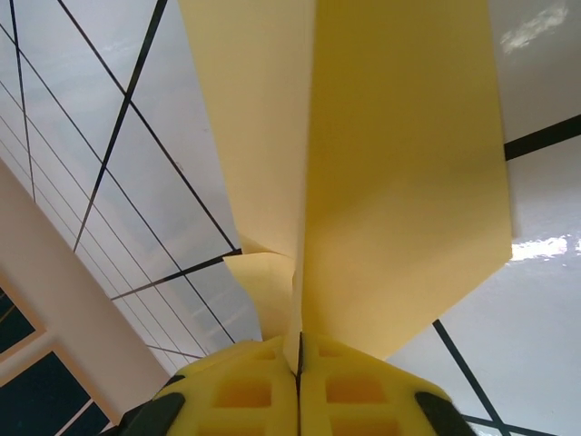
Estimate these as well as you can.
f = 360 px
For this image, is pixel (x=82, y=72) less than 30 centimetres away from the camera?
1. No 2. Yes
2.
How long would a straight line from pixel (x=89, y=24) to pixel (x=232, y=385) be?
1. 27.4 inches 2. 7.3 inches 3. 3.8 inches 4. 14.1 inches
2.
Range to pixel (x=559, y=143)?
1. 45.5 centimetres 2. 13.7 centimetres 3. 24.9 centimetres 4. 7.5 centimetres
4.
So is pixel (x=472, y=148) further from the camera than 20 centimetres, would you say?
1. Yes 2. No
2.
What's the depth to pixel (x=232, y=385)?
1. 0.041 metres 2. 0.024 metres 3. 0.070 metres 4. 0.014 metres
3.
